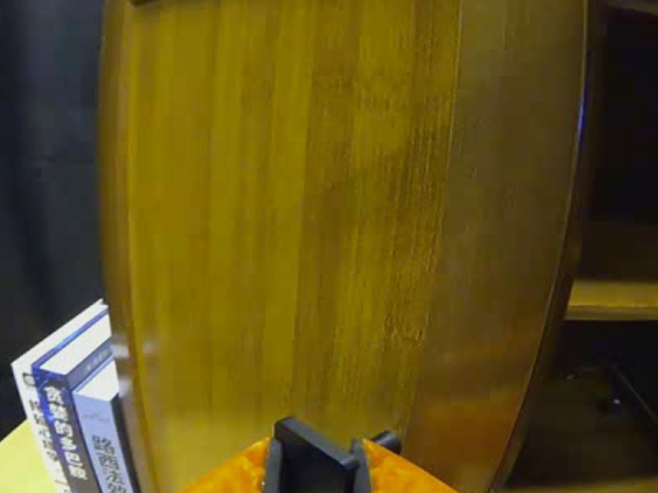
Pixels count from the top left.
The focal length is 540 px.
From where the picture was taken, pixel [15, 307] is about 71cm away.
The z-distance from the camera to pixel [9, 178] is 66cm.
Out of pixel [68, 127] and pixel [479, 86], the one further from the camera is pixel [68, 127].
The distance between the camera and pixel [32, 264] comes out to 72cm.
The distance from the camera to pixel [17, 162] is 66cm.
The direct distance between pixel [68, 127] and pixel [17, 162] works out to 10cm.
